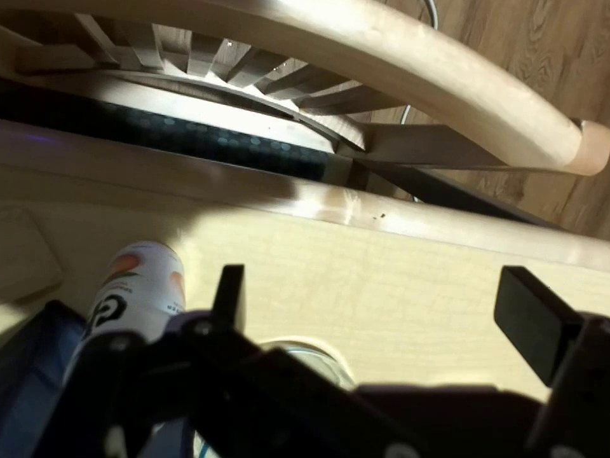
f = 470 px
depth at the surface at (605, 191) (meters): 1.462
depth at the surface at (225, 63) (meters): 0.512
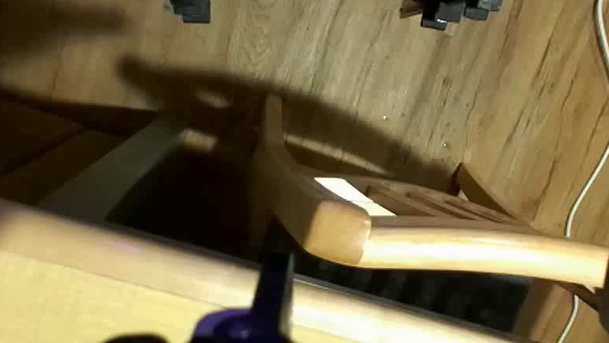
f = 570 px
depth at the surface at (386, 110) (meters): 1.212
depth at the surface at (219, 128) (meters): 1.188
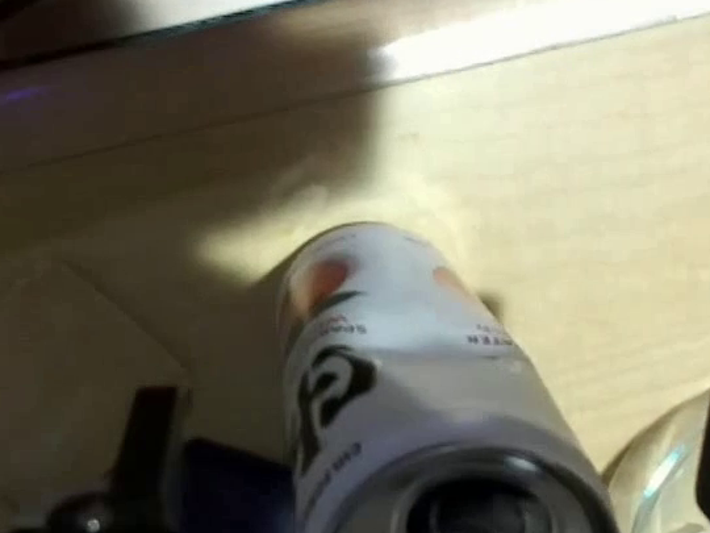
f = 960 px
depth at the surface at (480, 125) (meters): 0.295
depth at the surface at (537, 200) (meters): 0.303
